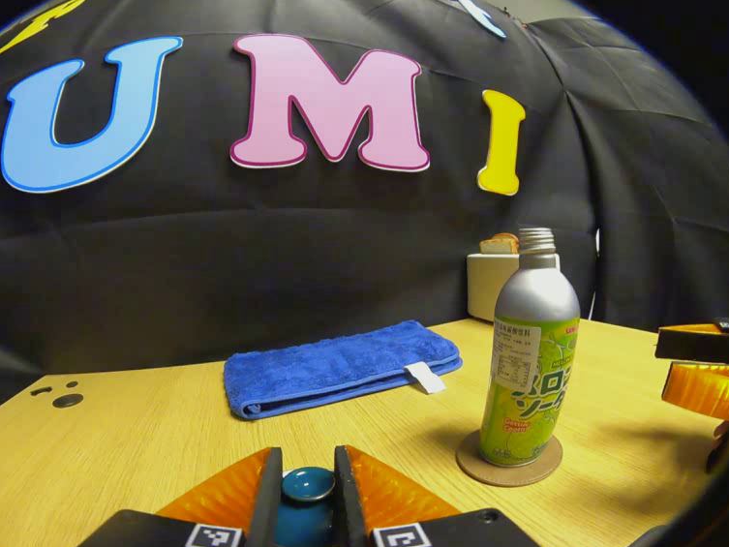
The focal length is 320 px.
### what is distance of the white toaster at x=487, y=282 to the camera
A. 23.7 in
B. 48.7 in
A. 23.7 in

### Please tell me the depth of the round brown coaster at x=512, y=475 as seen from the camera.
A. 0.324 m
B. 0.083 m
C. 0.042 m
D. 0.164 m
D. 0.164 m

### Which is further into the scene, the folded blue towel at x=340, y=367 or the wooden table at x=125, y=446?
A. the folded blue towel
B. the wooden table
A. the folded blue towel

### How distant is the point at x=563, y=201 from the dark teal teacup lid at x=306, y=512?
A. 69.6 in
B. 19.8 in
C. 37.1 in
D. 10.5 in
C. 37.1 in

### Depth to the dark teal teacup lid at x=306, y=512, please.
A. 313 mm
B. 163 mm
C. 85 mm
C. 85 mm

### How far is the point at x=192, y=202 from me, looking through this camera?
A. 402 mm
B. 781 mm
A. 402 mm

